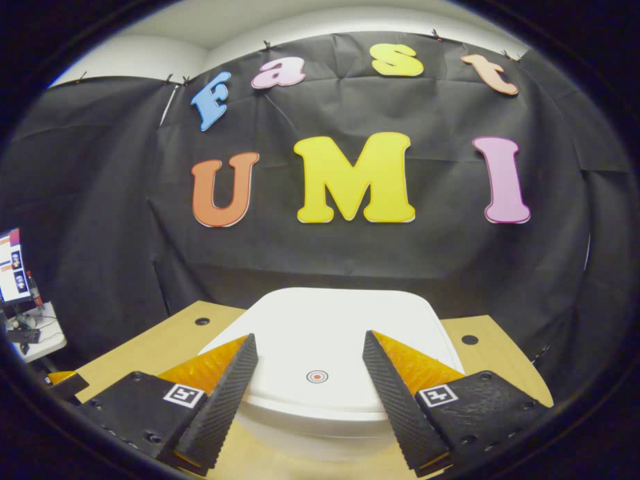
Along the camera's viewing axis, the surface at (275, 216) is 70.6 cm out.
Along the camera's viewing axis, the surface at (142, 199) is 78.5 cm out.
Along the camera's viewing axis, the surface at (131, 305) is 72.5 cm out.
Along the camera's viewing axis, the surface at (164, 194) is 80.2 cm out.
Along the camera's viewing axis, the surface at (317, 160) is 64.1 cm out.
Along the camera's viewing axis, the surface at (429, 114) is 52.4 cm out.
